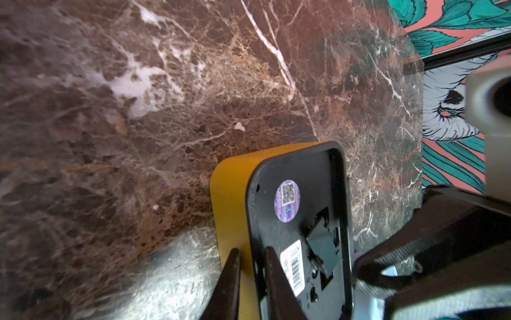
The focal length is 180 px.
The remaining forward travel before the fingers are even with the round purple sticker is 2.1 cm.
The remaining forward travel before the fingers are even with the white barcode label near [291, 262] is 0.8 cm.
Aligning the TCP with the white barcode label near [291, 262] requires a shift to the right.
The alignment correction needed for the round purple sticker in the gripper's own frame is 2.1 cm to the right and 1.6 cm up.
